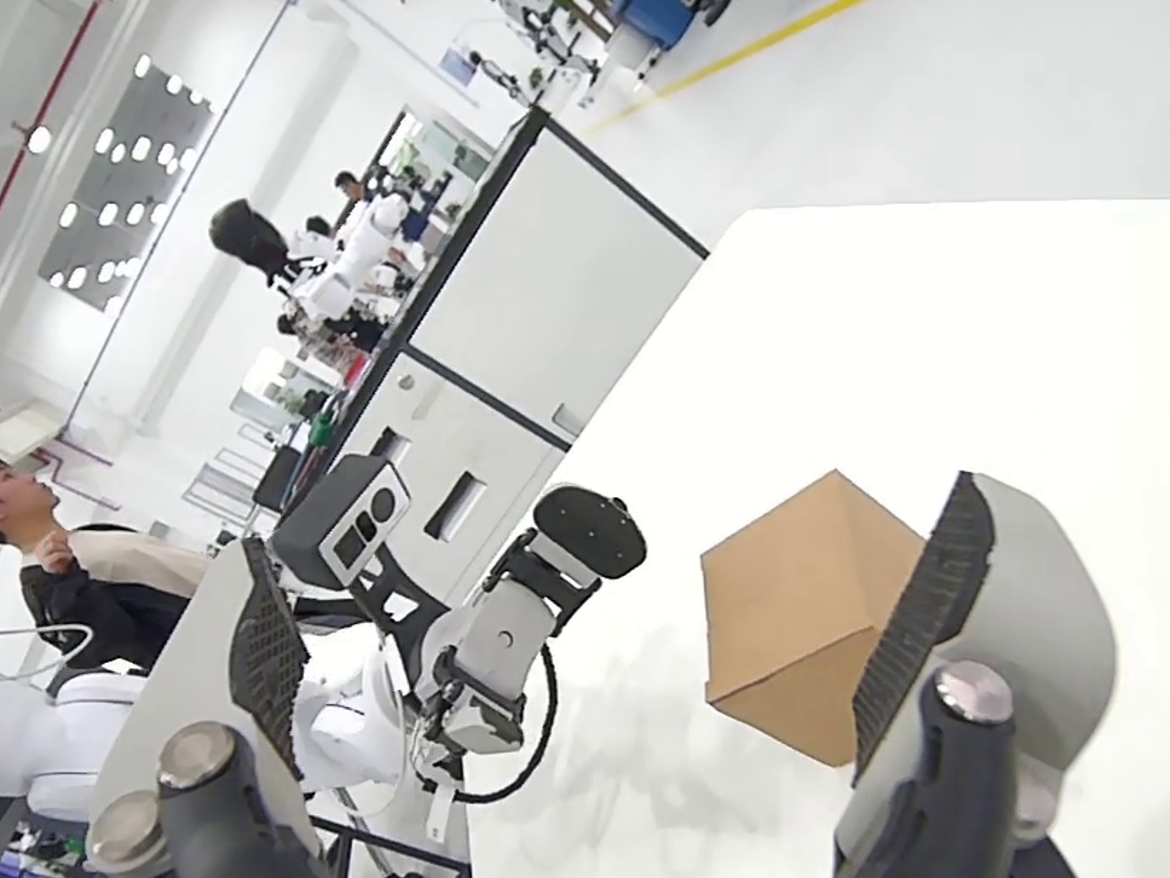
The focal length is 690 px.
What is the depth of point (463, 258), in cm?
90.3
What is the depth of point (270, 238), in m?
2.051
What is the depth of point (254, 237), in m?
2.012
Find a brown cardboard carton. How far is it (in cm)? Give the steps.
Location: (805, 590)
Endpoints: (755, 727), (837, 473)
Apparent size = sqrt((837 - 755)^2 + (727 - 473)^2) = 267 px
Real size ≈ 11.1 cm
Depth = focal length * real size / apparent size = 690 * 11.1 / 267 = 28.7 cm
